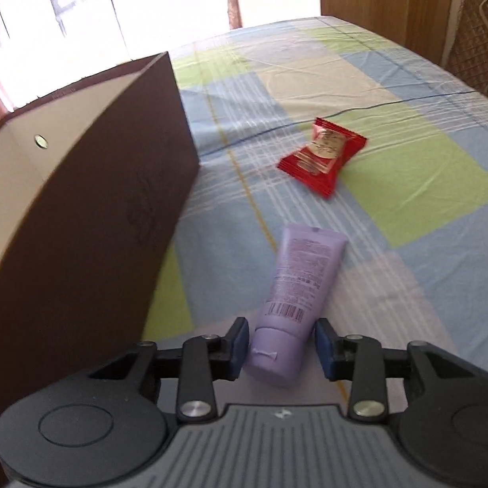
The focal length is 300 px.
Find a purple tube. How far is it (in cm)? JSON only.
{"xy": [309, 252], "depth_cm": 17.0}
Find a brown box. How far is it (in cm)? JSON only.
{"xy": [74, 220], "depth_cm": 11.3}
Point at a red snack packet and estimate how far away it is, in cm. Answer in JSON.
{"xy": [316, 165], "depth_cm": 22.6}
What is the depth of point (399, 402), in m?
0.14
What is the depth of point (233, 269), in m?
0.20
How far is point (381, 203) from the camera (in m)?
0.23
